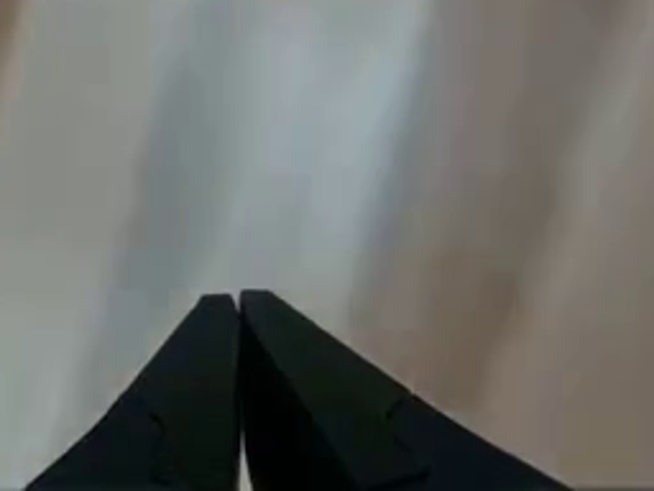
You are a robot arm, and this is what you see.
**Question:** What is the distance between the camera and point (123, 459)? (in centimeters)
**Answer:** 6.2

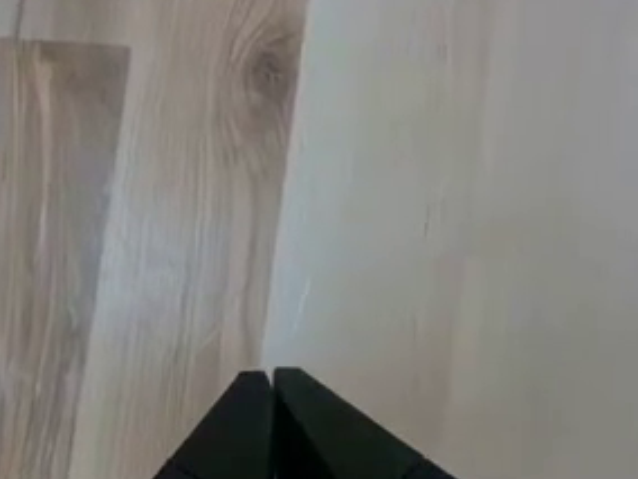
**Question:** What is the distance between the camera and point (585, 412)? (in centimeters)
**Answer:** 17.1

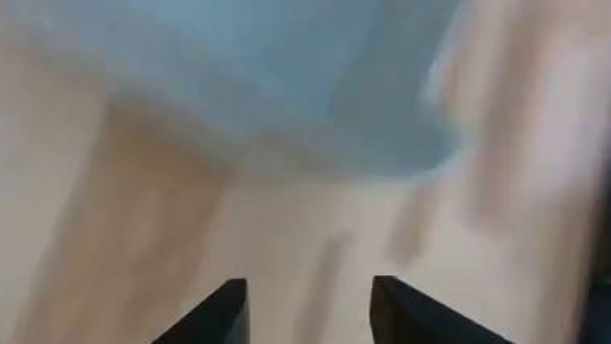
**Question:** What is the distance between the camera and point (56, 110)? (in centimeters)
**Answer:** 15.7

